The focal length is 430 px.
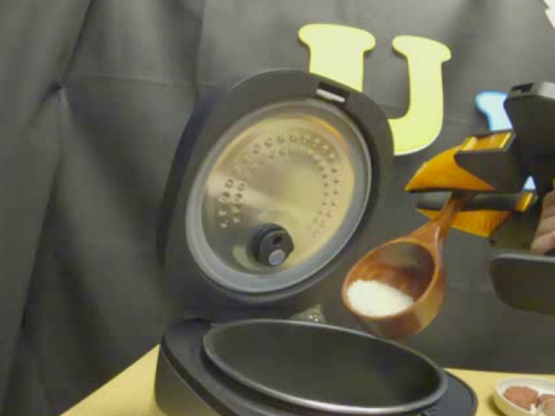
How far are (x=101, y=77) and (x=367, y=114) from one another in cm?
69.7

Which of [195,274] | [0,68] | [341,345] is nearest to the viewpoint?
[195,274]

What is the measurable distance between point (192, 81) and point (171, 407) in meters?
0.79

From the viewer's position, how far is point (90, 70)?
86.1 cm

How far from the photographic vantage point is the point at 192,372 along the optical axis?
0.905ft

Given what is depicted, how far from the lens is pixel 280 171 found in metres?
0.41

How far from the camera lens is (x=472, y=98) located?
0.90 m

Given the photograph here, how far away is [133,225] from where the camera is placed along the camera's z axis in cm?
85.5

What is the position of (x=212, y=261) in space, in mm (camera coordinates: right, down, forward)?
(-61, 58, 395)

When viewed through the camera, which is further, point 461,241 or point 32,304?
point 461,241

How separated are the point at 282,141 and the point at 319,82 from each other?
72 millimetres

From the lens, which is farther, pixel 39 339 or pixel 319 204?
pixel 39 339

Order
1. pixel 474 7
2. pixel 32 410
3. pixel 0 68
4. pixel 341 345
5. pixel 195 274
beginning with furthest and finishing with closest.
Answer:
pixel 474 7
pixel 32 410
pixel 0 68
pixel 341 345
pixel 195 274

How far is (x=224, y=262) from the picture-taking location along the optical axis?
406mm

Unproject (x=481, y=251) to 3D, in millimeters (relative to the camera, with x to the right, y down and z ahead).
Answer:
(470, 101, 880)

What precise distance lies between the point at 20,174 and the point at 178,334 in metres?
0.59

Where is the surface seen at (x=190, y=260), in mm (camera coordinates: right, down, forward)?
(-78, 54, 372)

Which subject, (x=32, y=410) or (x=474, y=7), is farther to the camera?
(x=474, y=7)

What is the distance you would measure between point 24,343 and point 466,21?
4.521 ft

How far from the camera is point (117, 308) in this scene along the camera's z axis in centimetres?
82.6

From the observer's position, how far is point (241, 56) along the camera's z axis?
909 millimetres

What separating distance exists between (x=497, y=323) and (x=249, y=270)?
0.75 metres

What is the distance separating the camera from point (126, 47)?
87.3 centimetres
